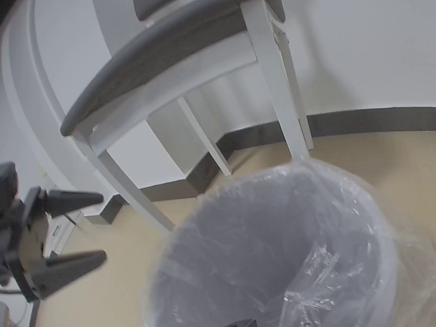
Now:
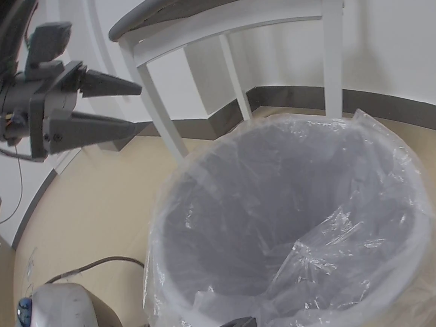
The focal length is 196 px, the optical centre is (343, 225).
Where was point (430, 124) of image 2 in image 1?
[404, 126]
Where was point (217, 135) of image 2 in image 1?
[197, 192]
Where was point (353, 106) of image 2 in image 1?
[323, 129]
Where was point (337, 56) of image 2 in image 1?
[285, 97]
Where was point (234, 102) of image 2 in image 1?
[207, 155]
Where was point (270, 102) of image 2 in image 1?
[243, 144]
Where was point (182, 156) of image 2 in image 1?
[167, 228]
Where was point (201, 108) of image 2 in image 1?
[177, 169]
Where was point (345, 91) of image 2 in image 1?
[312, 118]
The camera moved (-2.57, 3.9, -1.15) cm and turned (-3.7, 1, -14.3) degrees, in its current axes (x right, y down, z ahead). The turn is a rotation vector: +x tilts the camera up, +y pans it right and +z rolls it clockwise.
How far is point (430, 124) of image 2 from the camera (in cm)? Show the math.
Same point in image 1: (404, 126)
Lens distortion: too large to triangulate
Depth ≈ 65.1 cm
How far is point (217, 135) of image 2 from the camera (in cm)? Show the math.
Same point in image 1: (197, 192)
Lens distortion: too large to triangulate
Depth ≈ 60.5 cm
